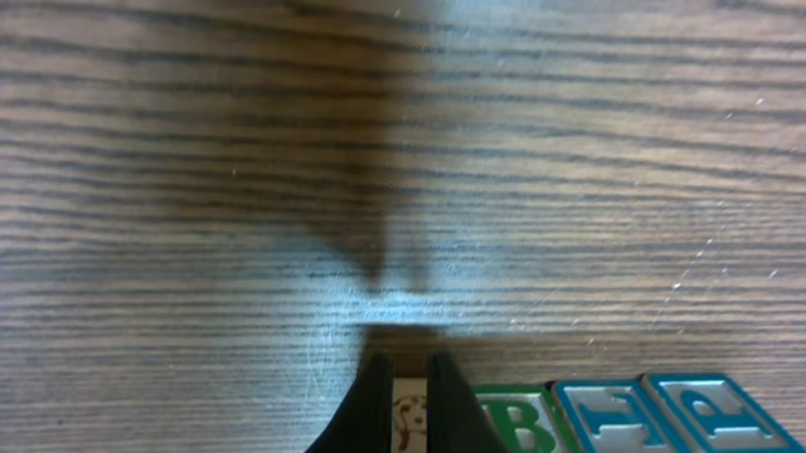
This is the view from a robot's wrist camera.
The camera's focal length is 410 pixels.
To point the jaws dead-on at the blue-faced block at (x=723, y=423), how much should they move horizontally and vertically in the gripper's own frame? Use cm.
It's 9.2 cm to the right and 2.9 cm down.
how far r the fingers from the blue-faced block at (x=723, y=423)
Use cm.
9.6 cm, roughly.
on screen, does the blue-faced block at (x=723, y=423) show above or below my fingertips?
The blue-faced block at (x=723, y=423) appears below the fingertips in the photo.
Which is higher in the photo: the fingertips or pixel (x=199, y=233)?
Pixel (x=199, y=233) is higher in the photo.
